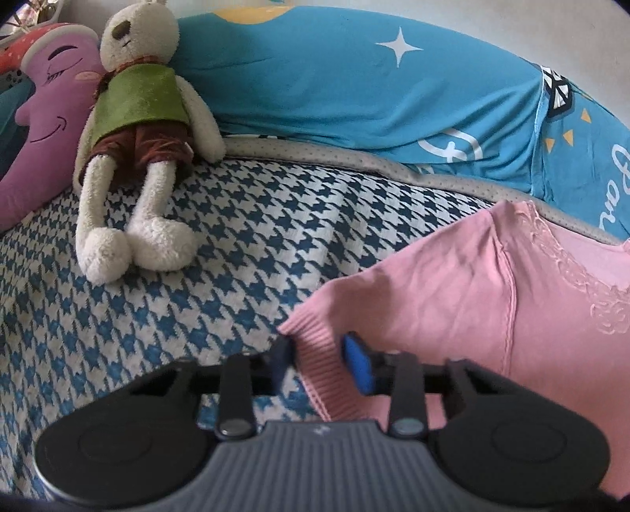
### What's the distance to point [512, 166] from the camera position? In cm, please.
27.5cm

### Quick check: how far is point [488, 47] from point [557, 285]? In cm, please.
27.3cm

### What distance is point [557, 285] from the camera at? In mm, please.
204mm

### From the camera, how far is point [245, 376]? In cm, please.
8.3cm

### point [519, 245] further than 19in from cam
no

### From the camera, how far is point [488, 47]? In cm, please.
22.5cm

